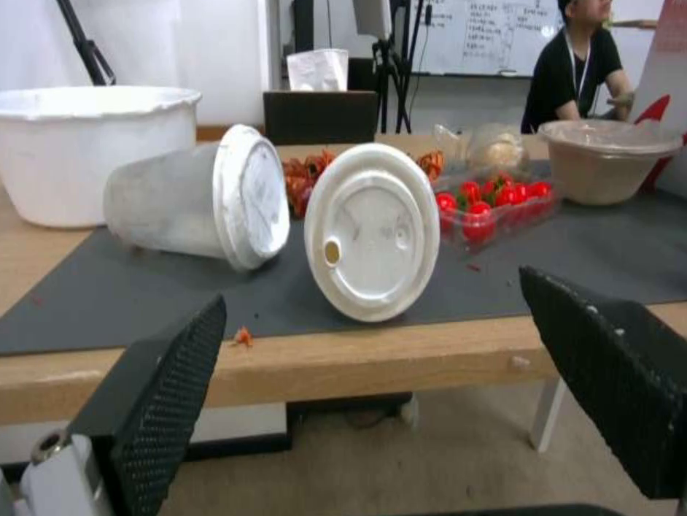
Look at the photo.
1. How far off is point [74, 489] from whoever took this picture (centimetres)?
About 5.9 centimetres from the camera.
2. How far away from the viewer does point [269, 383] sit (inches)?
That's 8.9 inches.
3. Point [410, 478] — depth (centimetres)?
106.4 centimetres or so.
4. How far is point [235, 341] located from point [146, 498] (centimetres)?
That's roughly 17.0 centimetres.
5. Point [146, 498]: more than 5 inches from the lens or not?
No.
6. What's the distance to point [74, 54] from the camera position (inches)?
27.8 inches from the camera.
